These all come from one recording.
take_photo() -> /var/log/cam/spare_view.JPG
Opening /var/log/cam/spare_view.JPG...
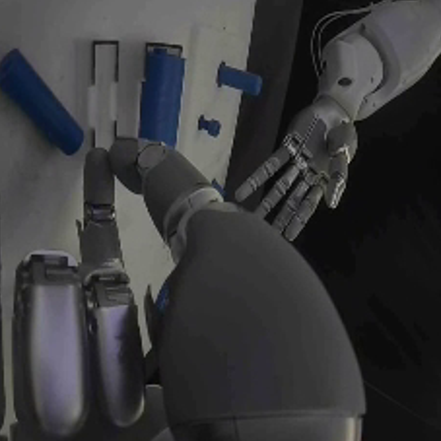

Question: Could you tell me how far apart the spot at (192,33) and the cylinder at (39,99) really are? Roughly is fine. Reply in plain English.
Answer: Close to 16 cm.

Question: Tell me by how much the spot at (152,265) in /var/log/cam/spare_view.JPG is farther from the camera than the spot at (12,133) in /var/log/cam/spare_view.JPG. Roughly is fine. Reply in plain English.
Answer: I'd say 18 cm.

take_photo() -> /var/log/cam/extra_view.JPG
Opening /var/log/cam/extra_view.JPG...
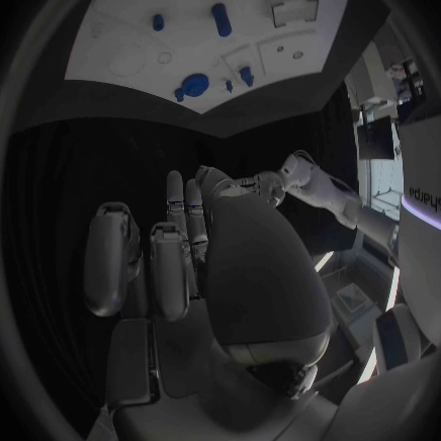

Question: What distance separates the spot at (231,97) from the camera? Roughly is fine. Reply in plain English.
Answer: The depth is 34 cm.

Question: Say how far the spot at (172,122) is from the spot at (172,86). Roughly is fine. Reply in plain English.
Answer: Looks like 18 cm.

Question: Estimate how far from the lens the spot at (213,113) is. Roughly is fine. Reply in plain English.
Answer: I'd say 42 cm.

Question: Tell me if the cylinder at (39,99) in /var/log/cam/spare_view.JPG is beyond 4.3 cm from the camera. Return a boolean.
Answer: true

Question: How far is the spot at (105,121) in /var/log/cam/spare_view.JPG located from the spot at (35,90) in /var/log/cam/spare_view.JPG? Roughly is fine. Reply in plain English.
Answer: Best guess: 5 cm.

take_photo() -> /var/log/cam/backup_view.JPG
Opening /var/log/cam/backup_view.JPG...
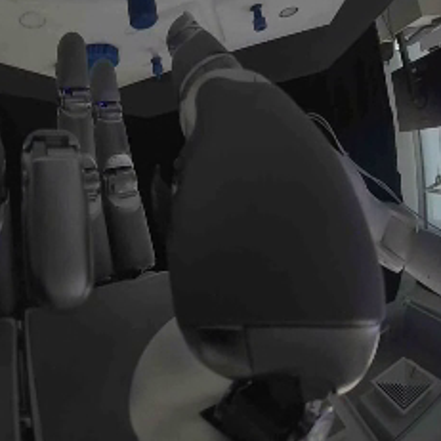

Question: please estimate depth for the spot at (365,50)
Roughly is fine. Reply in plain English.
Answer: That's 126 cm.

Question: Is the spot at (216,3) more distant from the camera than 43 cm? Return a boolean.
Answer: false

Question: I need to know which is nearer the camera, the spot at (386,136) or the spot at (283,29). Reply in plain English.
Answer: The spot at (283,29) sits closer.

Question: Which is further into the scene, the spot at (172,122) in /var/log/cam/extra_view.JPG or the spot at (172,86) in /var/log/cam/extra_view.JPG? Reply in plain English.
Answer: That would be the spot at (172,122) in /var/log/cam/extra_view.JPG.

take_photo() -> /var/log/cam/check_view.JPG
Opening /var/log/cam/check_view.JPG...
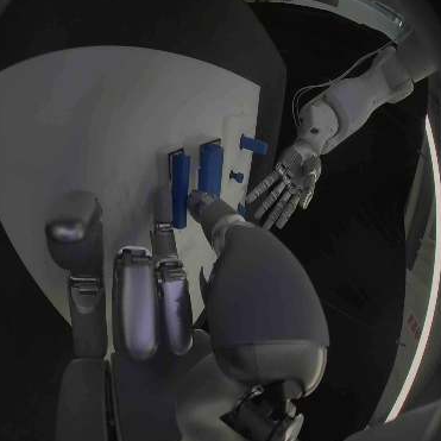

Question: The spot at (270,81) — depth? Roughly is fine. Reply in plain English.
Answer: 38 cm, roughly.

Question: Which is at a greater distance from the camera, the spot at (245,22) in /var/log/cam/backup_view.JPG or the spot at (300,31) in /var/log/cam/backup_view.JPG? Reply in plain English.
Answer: The more distant is the spot at (300,31) in /var/log/cam/backup_view.JPG.

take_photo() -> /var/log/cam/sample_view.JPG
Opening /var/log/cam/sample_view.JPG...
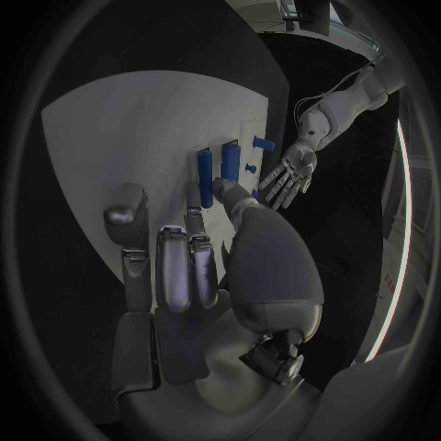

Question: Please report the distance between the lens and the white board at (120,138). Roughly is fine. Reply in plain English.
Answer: The white board at (120,138) sits about 7 cm away.

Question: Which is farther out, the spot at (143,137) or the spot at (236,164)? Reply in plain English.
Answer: It would be the spot at (236,164).

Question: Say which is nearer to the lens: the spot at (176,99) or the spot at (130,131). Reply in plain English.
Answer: Looks like the spot at (130,131).

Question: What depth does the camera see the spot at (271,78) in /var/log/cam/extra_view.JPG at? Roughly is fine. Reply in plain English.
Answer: Somewhere near 26 cm.

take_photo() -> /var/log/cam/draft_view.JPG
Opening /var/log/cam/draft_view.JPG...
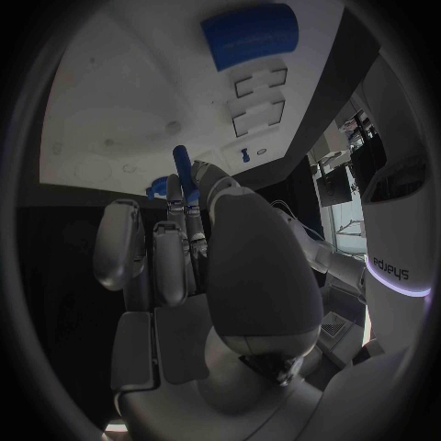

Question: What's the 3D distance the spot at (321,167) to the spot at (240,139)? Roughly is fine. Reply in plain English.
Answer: About 169 cm apart.

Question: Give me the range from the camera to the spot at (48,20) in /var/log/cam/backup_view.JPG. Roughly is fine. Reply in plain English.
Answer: The depth is 14 cm.

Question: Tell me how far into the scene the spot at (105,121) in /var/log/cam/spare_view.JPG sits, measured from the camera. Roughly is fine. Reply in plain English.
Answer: Roughly 14 cm.

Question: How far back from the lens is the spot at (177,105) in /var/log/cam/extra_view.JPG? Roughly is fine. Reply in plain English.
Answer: 31 cm.

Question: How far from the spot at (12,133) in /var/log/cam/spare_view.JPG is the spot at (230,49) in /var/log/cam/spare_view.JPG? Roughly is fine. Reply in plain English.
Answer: It comes to 25 cm.

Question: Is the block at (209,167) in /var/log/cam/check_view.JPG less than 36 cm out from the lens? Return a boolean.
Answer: true

